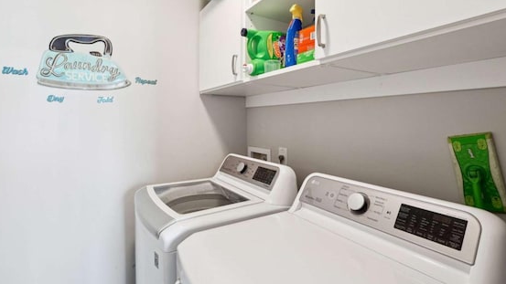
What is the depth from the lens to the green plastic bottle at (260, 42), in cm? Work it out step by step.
Opposite edges: (240, 34), (285, 34)
Real size across the view ~ 23.3 cm
Size in pixels = 285 - 240 = 45 px
Focal length ~ 250 px
Depth = focal length * real size / size in pixels = 250 * 23.3 / 45 = 129.4 cm
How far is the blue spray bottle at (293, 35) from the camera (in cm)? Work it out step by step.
Opposite edges: (298, 4), (288, 66)
Real size across the view ~ 28.6 cm
Size in pixels = sqrt((298 - 288)**2 + (66 - 4)**2) = 63 px
Depth = focal length * real size / size in pixels = 250 * 28.6 / 63 = 113.5 cm
